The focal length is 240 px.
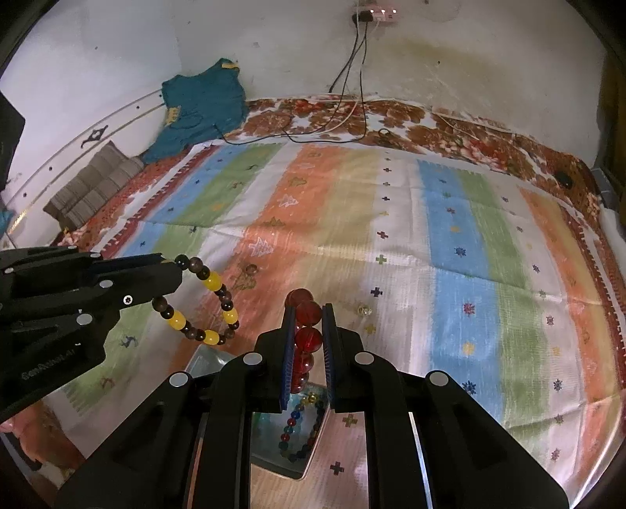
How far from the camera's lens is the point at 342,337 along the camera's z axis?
0.308 ft

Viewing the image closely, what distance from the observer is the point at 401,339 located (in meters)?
0.27

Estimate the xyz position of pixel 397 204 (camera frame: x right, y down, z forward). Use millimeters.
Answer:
(166, -101, 443)

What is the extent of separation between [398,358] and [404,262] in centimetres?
14.4

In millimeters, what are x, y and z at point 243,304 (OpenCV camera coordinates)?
(-94, 66, 317)

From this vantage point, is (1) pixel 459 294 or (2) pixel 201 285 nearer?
(1) pixel 459 294

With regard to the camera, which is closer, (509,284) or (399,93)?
(509,284)

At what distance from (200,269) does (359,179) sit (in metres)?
0.44

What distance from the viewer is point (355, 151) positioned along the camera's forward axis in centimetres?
59.7

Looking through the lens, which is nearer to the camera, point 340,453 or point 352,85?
point 340,453

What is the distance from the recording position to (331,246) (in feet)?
1.23

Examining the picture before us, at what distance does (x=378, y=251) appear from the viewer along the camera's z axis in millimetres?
361

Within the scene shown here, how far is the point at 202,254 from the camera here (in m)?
0.38

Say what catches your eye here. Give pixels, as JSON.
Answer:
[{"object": "many-coloured bead bracelet", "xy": [299, 426]}]

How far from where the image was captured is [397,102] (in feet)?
2.44

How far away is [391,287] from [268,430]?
0.789ft

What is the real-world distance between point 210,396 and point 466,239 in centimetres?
44.7

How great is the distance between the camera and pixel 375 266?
13.58 inches
